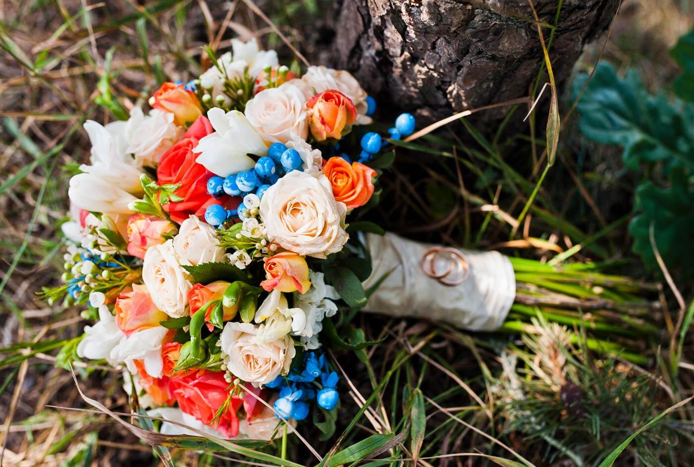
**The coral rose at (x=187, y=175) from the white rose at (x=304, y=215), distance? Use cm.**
8 cm

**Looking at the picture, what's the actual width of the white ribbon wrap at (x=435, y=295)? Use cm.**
5 cm

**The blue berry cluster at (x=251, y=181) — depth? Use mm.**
396 mm

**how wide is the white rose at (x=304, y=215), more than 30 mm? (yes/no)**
yes

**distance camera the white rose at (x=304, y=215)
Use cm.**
37 cm

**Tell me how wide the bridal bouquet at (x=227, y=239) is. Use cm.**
22 cm

